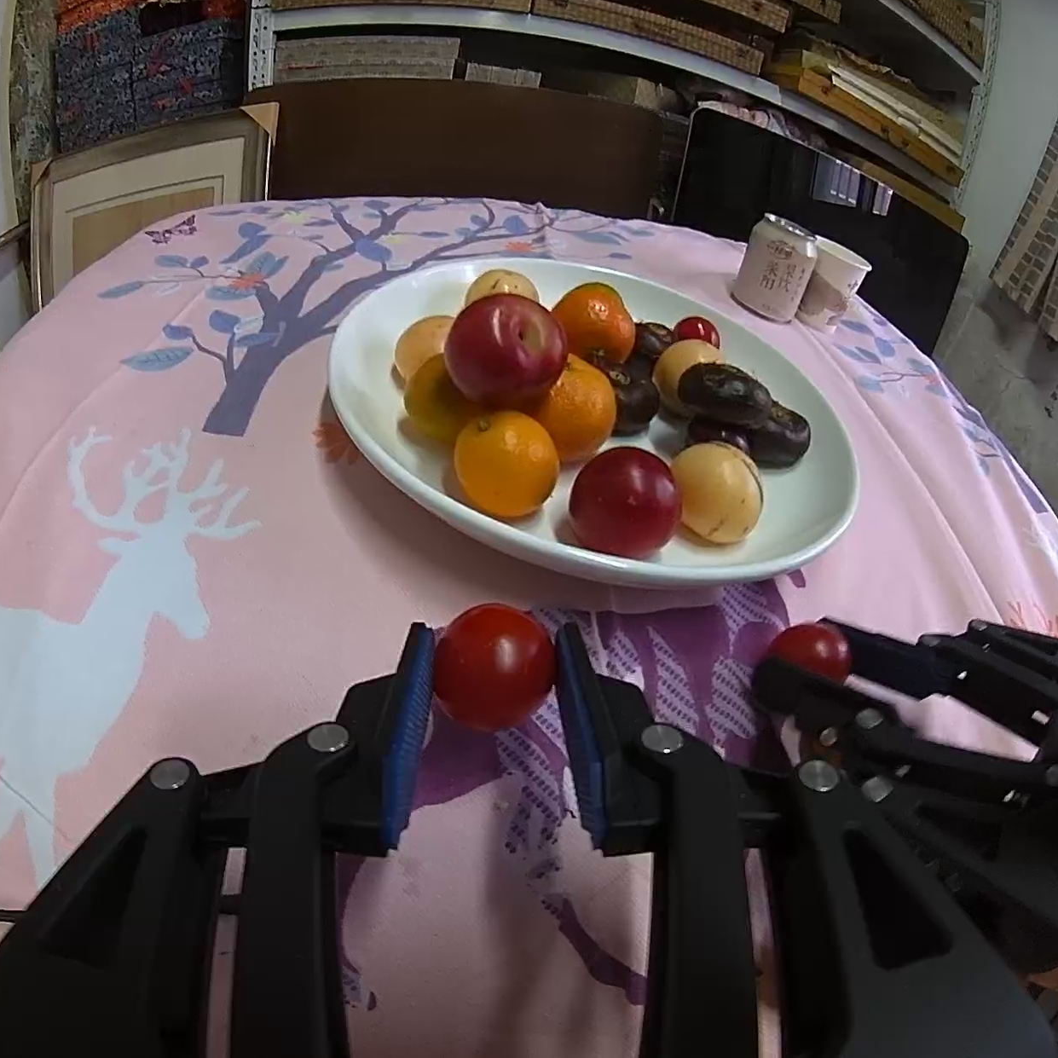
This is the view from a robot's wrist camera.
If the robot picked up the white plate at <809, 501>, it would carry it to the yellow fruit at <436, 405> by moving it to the left in the frame.
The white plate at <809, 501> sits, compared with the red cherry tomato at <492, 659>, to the right in the photo.
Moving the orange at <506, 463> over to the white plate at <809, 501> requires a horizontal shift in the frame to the right.
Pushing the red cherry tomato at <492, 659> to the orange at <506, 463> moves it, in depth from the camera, farther
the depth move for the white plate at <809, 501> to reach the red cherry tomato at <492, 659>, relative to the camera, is closer
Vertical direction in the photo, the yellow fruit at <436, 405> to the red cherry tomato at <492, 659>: down.
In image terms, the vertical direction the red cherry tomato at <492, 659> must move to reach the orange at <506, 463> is up.
